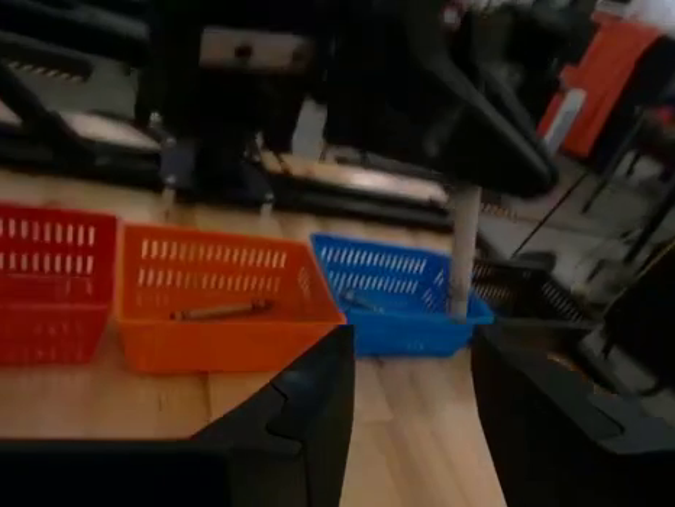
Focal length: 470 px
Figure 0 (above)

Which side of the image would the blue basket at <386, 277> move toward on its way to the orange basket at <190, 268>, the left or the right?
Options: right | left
left
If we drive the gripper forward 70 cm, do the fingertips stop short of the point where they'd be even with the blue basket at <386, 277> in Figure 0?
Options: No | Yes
No
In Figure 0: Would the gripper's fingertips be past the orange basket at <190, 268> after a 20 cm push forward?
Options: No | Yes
No
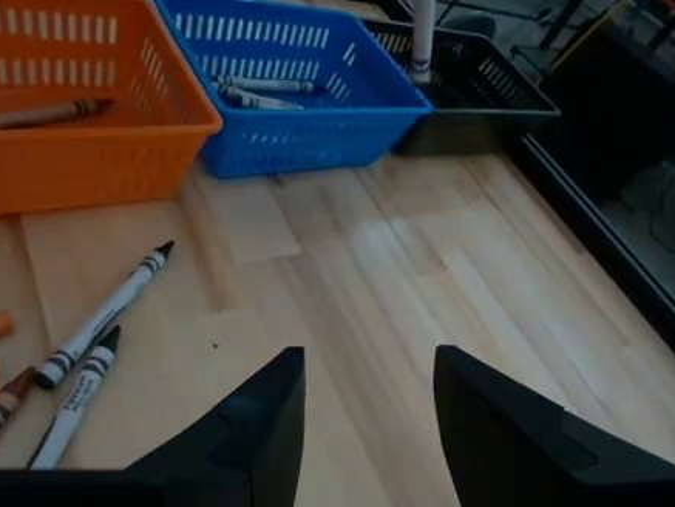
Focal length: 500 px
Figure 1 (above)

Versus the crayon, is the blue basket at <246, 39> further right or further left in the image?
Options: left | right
right
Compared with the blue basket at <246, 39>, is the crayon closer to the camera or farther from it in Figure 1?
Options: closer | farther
closer
